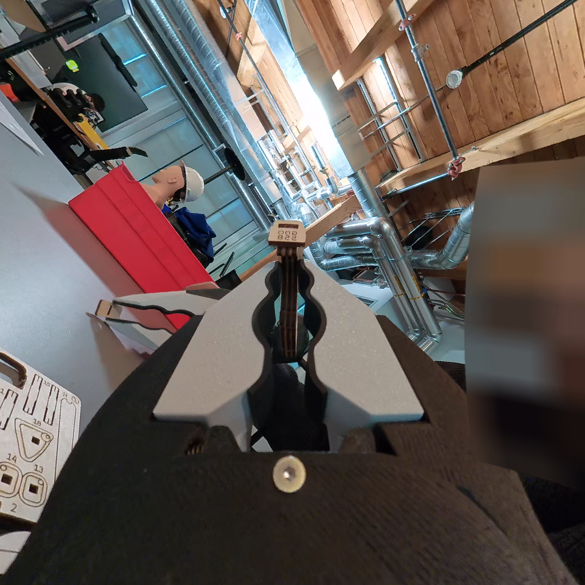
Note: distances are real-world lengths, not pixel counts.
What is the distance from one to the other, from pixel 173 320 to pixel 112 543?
471mm

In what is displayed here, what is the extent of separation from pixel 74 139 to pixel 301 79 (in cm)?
252.5

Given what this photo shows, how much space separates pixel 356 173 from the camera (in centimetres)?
281.2

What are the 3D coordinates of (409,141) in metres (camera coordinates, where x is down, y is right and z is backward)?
(-1.681, 1.300, -2.982)

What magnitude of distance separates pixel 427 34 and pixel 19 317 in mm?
3247

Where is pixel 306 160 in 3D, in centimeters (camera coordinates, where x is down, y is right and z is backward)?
(-202.9, 23.2, -415.2)

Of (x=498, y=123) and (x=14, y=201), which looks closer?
(x=14, y=201)

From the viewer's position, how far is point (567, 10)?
159.3cm

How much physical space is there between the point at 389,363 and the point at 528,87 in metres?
2.937

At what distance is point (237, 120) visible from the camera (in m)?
4.626

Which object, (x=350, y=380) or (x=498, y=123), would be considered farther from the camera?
(x=498, y=123)

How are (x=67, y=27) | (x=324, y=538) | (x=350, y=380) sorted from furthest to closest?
(x=67, y=27) → (x=350, y=380) → (x=324, y=538)

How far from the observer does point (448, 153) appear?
2613 millimetres

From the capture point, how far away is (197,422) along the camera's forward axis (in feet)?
0.209

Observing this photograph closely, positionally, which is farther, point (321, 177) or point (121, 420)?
point (321, 177)

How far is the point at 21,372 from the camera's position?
0.432 feet

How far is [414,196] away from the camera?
132.71 inches

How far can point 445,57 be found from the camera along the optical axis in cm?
222.2

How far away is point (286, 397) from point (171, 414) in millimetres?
385

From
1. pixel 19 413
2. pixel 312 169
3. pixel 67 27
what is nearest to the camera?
pixel 19 413

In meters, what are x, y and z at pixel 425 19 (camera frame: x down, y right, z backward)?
(-2.222, 1.083, -2.168)

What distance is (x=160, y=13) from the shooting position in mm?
4196

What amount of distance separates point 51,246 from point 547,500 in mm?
512
